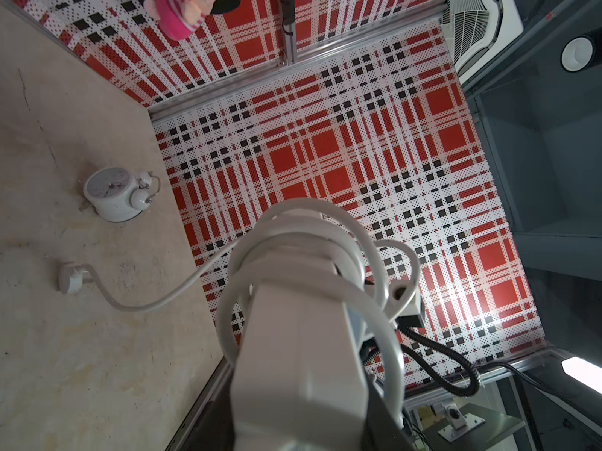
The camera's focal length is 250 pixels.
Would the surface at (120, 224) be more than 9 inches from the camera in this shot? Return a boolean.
true

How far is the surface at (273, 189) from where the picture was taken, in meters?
0.802

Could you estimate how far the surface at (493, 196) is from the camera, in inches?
31.2

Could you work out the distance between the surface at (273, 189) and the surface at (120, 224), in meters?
0.426

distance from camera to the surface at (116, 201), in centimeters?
40.2

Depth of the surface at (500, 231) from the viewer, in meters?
0.793

